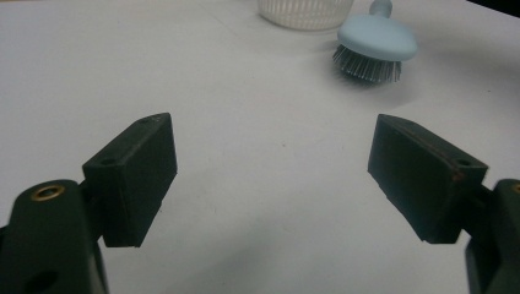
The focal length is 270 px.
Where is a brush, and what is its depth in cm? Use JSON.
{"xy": [378, 44], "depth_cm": 22.0}
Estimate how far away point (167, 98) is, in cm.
20.7
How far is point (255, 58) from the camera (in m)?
0.269
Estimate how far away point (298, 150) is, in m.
0.184
